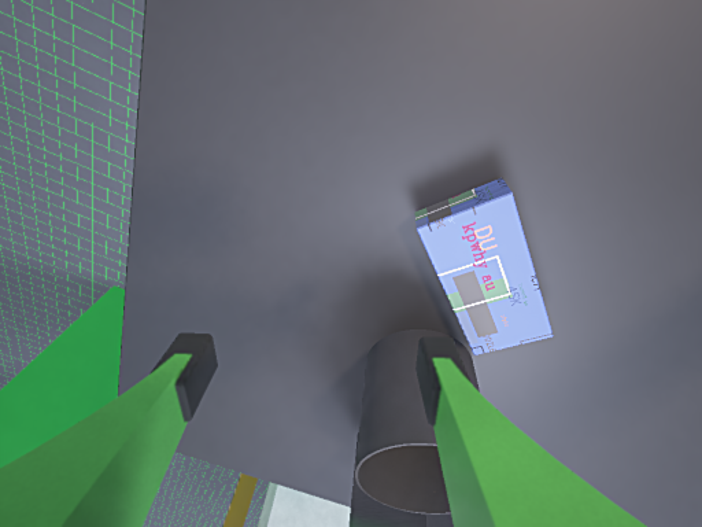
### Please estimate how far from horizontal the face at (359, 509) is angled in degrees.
90°

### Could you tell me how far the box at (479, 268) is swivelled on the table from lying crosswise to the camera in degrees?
63°

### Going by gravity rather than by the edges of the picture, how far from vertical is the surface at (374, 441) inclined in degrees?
0°

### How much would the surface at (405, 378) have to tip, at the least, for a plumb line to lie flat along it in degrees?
0°

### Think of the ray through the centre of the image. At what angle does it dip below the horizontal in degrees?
55°

